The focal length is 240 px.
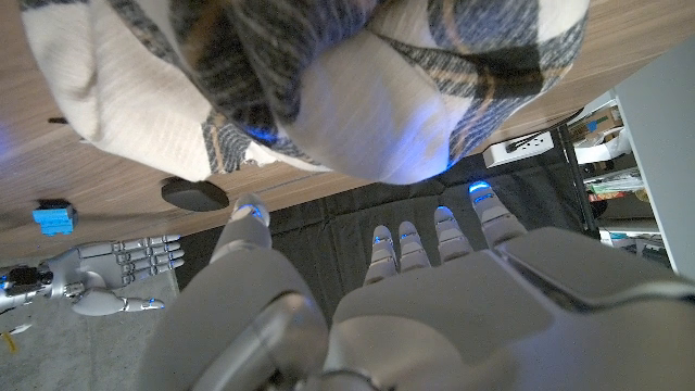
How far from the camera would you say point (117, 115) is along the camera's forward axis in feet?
0.45

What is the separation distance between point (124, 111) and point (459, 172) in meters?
0.81

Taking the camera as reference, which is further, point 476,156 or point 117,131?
point 476,156

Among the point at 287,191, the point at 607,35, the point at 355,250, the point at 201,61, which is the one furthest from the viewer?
the point at 355,250

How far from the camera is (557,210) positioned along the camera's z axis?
72.6cm

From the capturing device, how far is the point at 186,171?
19.0 centimetres

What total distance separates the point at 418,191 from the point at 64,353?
1.24 metres

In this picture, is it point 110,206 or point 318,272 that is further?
point 318,272

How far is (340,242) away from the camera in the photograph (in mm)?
889

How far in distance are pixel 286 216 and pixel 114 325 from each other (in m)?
0.73

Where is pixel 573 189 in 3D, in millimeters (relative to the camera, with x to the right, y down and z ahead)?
(672, -49, 717)

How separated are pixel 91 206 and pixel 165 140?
0.43 m

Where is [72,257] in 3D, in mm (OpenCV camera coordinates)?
(-569, 95, 496)

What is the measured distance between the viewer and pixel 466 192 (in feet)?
2.54

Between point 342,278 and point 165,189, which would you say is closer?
point 165,189

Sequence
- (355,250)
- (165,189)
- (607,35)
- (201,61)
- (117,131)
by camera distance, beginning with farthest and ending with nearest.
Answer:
(355,250), (165,189), (607,35), (117,131), (201,61)

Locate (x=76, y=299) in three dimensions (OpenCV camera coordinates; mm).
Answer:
(-551, 171, 488)

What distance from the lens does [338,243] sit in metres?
0.89

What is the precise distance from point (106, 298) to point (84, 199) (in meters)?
0.25

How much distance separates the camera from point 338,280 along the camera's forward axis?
899mm

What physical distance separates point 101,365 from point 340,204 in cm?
96.8

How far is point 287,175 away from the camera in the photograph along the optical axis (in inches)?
19.89

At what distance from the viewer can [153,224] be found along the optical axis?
25.14 inches
